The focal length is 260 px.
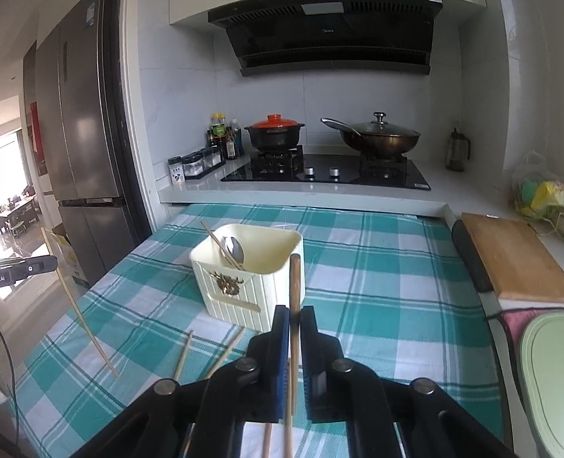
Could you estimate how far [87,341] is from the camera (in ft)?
1.244

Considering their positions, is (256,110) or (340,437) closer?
(340,437)

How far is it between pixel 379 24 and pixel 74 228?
6.287ft

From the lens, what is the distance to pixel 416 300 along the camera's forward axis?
427 mm

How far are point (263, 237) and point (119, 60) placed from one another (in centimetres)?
86.8

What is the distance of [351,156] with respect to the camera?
3.853ft

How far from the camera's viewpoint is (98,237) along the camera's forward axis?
3.879ft

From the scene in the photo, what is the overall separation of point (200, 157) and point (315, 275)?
0.793m

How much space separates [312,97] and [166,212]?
862 mm

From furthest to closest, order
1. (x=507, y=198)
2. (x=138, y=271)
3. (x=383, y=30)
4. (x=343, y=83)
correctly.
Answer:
(x=343, y=83) > (x=383, y=30) > (x=507, y=198) > (x=138, y=271)

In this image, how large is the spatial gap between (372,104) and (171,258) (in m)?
1.080

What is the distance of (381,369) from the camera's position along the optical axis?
31.6cm

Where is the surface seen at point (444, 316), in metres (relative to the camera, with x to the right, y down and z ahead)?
(0.284, 0.152, 0.380)

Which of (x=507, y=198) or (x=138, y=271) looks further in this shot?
(x=507, y=198)

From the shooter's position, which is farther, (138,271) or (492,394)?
(138,271)

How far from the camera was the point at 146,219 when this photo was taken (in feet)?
3.183

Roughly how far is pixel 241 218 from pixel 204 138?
0.677 metres

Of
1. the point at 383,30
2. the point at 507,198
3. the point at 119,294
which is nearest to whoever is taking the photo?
the point at 119,294

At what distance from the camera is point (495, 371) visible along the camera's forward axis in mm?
256

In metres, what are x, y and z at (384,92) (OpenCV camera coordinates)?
(0.472, -0.650, 1.057)

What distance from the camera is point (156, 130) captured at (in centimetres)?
91.3

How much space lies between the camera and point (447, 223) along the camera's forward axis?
0.647 metres

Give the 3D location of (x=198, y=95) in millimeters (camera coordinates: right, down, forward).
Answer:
(-414, -662, 1137)
